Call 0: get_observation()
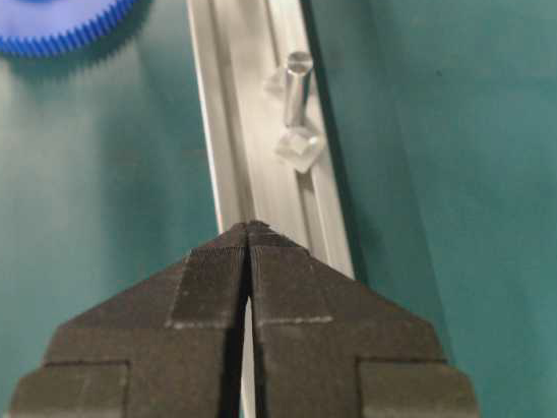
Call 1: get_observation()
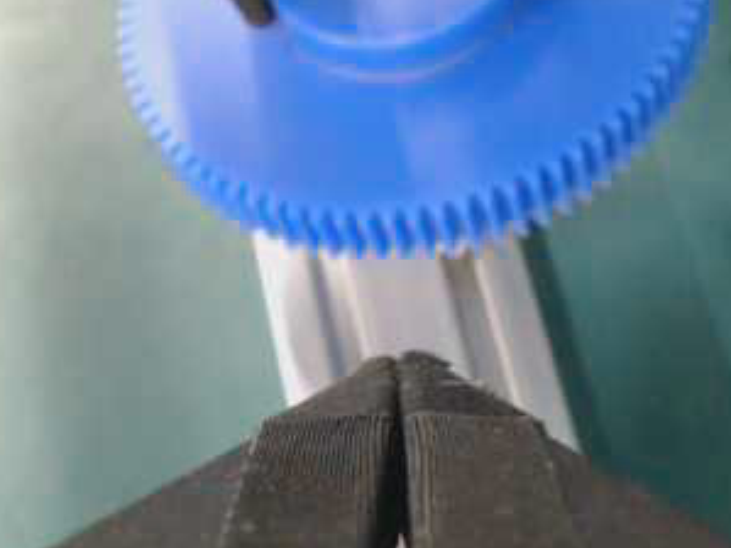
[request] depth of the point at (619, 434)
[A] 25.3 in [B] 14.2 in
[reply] [B]
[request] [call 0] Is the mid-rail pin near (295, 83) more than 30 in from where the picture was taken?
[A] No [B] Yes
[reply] [A]
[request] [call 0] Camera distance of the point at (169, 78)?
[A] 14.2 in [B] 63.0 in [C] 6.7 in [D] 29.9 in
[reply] [A]
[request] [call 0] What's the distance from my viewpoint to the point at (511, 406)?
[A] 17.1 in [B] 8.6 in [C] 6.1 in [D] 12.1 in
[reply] [D]
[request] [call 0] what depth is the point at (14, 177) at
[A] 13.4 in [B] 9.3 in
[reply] [A]
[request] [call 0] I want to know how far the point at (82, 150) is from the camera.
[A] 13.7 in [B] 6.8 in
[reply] [A]
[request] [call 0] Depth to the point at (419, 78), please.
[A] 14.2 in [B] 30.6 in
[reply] [A]
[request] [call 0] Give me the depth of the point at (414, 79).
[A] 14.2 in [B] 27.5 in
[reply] [A]
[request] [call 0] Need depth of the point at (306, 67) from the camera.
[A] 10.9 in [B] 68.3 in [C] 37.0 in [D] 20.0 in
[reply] [A]
